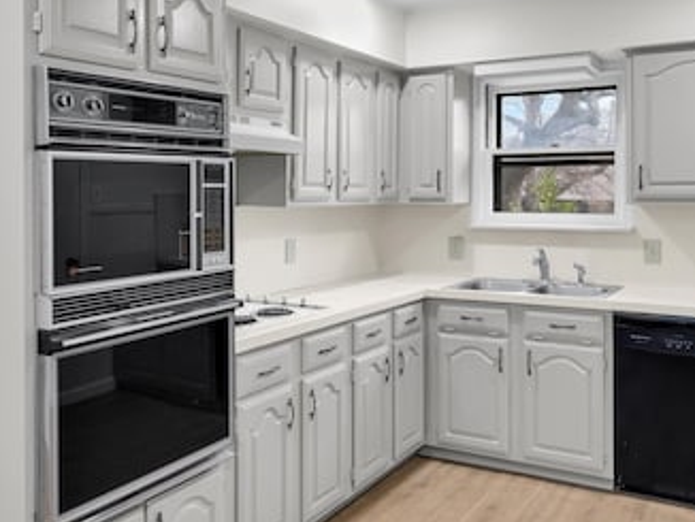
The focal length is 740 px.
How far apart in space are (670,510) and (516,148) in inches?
81.9

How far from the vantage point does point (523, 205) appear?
4334 millimetres

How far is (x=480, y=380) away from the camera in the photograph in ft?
12.3

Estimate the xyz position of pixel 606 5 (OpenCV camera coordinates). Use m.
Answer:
(1.31, -1.30, 3.58)

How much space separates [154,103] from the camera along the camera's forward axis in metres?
2.15

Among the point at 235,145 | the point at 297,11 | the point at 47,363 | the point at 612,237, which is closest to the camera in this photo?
the point at 47,363

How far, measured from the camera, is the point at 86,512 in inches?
82.3

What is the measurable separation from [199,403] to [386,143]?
213 centimetres

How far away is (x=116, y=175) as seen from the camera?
2.06m

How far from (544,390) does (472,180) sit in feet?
4.55

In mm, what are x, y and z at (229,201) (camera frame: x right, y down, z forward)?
(-383, -201, 2446)

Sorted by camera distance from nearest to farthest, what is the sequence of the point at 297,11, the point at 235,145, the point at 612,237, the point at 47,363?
the point at 47,363, the point at 235,145, the point at 297,11, the point at 612,237

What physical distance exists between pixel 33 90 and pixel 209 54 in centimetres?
63

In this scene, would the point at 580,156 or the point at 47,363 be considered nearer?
the point at 47,363

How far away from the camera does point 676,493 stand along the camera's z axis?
332 cm

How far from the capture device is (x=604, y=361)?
11.2ft

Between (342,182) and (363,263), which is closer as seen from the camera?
(342,182)

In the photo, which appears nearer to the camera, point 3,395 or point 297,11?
point 3,395

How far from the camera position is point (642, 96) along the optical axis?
3.53 metres

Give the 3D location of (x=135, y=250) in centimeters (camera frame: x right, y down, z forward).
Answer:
(-60, -4, 215)

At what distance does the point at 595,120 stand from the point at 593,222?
59cm

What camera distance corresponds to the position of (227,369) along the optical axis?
8.27 ft

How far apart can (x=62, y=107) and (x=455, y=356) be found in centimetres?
245
